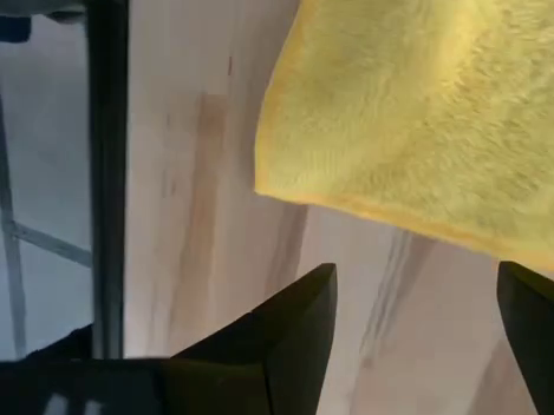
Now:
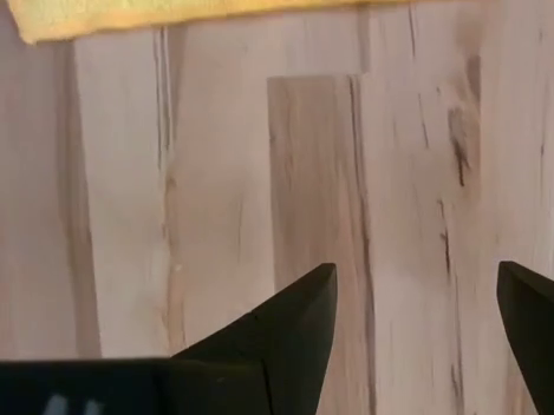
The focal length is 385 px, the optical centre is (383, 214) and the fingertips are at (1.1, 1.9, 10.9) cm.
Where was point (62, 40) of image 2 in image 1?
[297, 202]
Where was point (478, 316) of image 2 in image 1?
out of view
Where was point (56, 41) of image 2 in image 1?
[290, 201]
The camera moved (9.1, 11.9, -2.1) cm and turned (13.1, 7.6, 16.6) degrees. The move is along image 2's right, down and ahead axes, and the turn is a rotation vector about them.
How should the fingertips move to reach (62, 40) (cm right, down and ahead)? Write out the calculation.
Same point in image 1: (297, 202)
Lens distortion: small
With the camera's turn undone = (297, 202) rotated by (-13.1, -7.6, -16.6) degrees = (252, 326)
Disparity in y = 326 − 40 = 286 px
Pixels from centre = 326 − 214 = 112 px
Depth = (focal length × move down − pixels from centre × move ahead) / disparity = (385 × 11.9 − 112 × (-2.1)) / 286 = (4581.5 − (-235.2)) / 286 = 4816.7 / 286 = 16.8 cm
Right of the camera ≈ -14.2 cm
Down from the camera ≈ -7.8 cm
Offset = (right, down, depth) − fingertips = (-14.2, -7.8, 16.8) − (1.1, 1.9, 10.9) = (-15.3, -9.7, 5.9) cm
Between the fingers? no
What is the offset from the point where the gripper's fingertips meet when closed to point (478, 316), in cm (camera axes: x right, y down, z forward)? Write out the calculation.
Same point in image 1: out of view, so can't triangulate
Depth by eye ≈ 16.3 cm
Right of the camera = (x − centre x) × depth / focal length = (478 − 383) × 16.3 / 385 = 4.0 cm
Down from the camera = (y − centre y) × depth / focal length = (316 − 214) × 16.3 / 385 = 4.3 cm
Offset = (right, down, depth) − fingertips = (4.0, 4.3, 16.3) − (1.1, 1.9, 10.9) = (2.9, 2.4, 5.4) cm
Between the fingers? no
